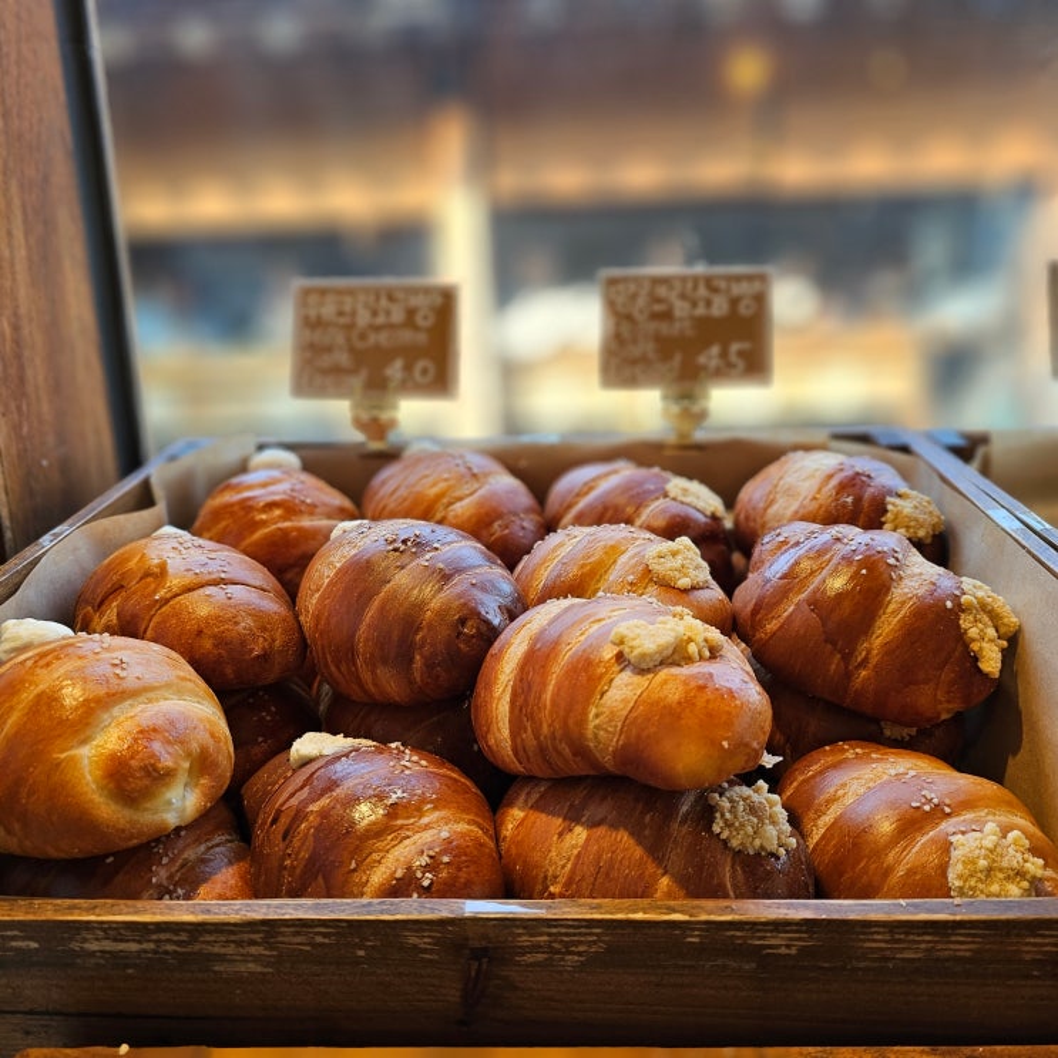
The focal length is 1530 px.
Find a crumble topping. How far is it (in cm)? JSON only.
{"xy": [667, 640], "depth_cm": 54.8}
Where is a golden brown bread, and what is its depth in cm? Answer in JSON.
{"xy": [647, 842], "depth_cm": 55.9}
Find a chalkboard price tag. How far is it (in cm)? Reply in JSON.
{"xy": [685, 328], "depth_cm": 86.3}
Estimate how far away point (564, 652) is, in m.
0.570
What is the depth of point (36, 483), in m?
0.761
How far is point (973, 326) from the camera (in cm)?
112.2
